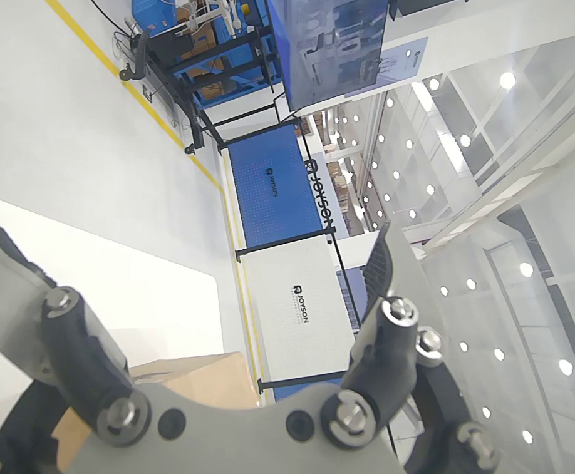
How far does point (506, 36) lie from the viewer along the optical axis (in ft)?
10.993

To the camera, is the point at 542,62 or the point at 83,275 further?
the point at 542,62

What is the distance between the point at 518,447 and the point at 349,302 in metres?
4.647

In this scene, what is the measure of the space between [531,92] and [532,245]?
7.284ft

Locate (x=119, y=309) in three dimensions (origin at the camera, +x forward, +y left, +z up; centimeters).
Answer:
(46.5, 27.4, -12.2)

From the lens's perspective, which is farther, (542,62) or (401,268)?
(542,62)

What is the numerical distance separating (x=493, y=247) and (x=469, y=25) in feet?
11.839

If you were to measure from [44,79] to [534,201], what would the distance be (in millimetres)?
5883

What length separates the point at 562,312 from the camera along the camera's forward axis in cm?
449.4

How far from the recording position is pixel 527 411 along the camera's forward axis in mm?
5195

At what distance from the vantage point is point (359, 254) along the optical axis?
18.297ft

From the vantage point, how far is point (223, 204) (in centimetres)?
347.7

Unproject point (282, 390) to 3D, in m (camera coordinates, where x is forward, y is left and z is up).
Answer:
(3.064, 0.050, -1.505)

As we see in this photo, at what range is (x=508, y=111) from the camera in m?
4.374

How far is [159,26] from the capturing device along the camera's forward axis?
2.138m

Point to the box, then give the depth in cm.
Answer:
(204,377), 37.5 cm

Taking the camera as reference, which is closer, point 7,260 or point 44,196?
point 7,260

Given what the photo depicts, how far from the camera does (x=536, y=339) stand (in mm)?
4925
